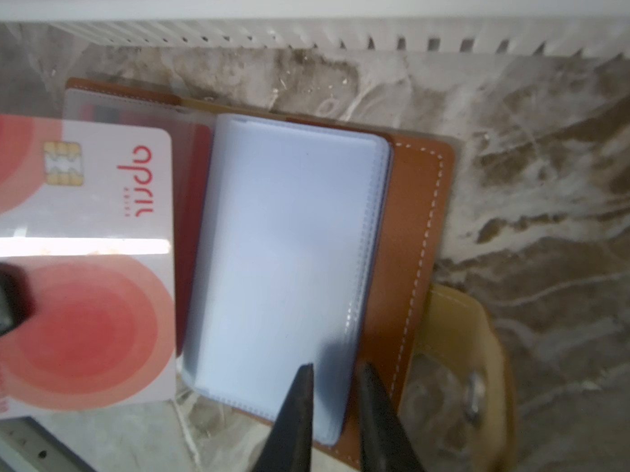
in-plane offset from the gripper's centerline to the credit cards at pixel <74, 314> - 79 mm left; 19 mm up
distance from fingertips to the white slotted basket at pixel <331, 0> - 96 mm
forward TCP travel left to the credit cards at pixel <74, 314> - 8 mm
